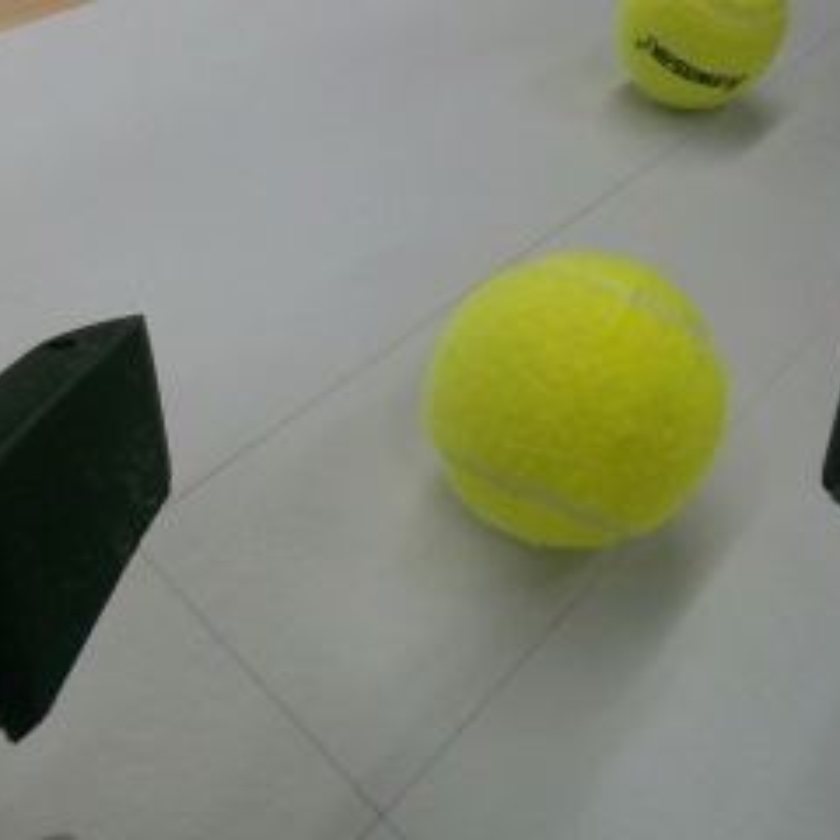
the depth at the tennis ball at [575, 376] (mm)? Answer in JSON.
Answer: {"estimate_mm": 145}
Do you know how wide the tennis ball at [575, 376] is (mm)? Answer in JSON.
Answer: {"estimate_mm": 62}
